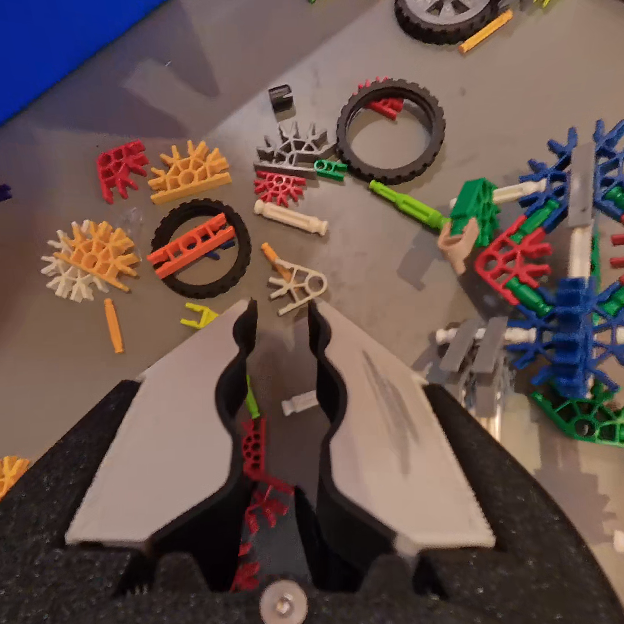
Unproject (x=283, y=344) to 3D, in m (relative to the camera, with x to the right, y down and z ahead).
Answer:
(-0.013, 0.015, 0.170)

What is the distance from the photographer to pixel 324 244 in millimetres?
179

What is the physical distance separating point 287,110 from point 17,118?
14.2cm

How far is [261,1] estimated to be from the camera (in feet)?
0.703

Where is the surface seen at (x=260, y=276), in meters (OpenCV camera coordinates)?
(-0.024, -0.015, 0.179)

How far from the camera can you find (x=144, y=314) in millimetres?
178

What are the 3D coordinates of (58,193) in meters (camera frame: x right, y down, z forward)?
(-0.126, -0.057, 0.198)

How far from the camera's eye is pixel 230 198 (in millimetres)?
189

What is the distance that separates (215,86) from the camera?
205mm

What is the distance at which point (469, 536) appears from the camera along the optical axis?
0.205 feet

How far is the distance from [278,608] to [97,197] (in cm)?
20.0

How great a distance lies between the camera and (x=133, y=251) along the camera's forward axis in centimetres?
18.2

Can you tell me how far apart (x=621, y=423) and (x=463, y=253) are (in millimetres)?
80

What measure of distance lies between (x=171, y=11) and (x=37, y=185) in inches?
4.42

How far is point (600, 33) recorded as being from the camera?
19.2cm

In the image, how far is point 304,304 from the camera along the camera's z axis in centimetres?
17.4
